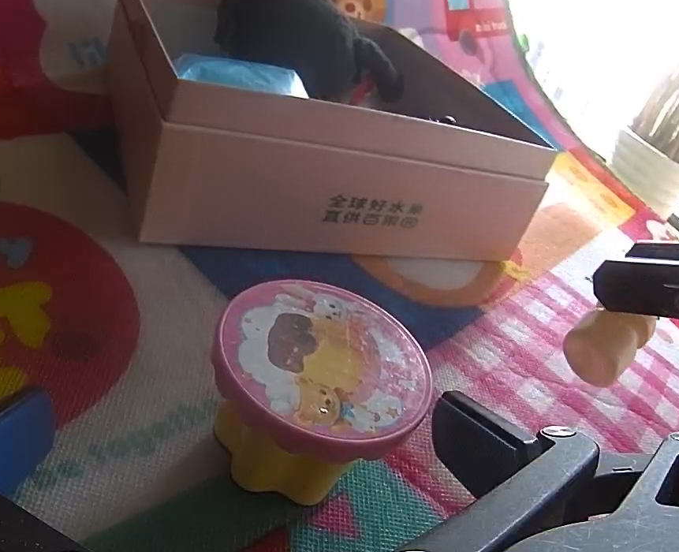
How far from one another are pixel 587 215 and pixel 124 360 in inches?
15.29

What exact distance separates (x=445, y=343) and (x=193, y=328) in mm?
103

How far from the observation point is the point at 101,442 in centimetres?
14.8

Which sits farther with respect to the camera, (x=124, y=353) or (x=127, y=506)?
(x=124, y=353)

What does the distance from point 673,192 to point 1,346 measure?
1.732 m

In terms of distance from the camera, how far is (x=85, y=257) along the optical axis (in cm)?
20.4

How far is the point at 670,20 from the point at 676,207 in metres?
0.658

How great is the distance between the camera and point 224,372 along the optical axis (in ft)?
0.426

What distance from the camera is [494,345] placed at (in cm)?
25.0

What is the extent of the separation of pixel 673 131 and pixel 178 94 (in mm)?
1704

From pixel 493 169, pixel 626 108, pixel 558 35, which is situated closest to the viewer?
pixel 493 169

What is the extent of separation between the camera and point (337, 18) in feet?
1.041

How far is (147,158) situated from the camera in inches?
8.40

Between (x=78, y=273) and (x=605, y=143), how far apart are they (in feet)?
6.531

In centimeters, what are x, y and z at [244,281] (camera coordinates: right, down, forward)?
(-3.7, 0.2, 22.8)

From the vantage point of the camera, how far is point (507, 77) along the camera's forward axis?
0.601 m

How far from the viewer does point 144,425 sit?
159mm

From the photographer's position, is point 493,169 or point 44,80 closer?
point 493,169

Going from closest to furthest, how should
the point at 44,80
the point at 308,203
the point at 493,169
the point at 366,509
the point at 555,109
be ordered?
the point at 366,509
the point at 308,203
the point at 493,169
the point at 44,80
the point at 555,109

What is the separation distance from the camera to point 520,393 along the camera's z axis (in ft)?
0.751

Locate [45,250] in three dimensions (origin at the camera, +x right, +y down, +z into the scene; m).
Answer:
(-0.108, -0.009, 0.199)

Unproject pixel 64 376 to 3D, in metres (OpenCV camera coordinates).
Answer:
(-0.081, 0.031, 0.161)

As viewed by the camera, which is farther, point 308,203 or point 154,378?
point 308,203
